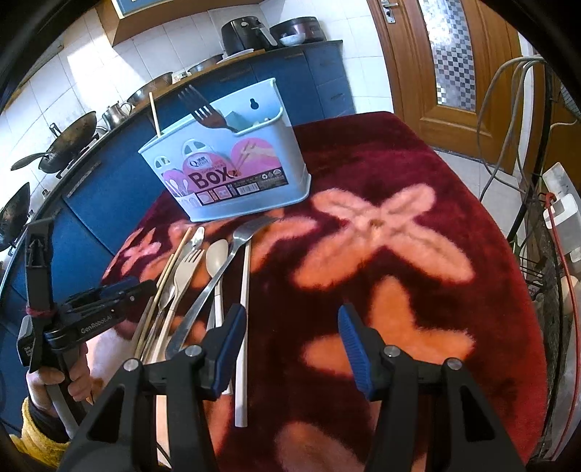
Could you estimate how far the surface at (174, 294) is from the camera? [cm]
Looks like 20.7 cm.
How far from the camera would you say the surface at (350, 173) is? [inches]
Depth: 10.4 in.
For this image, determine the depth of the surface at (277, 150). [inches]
Depth: 8.3 in.
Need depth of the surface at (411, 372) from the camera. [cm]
Somewhere near 6.2 cm.
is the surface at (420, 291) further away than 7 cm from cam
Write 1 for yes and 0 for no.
1
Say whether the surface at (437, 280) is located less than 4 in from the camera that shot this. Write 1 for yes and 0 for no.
0
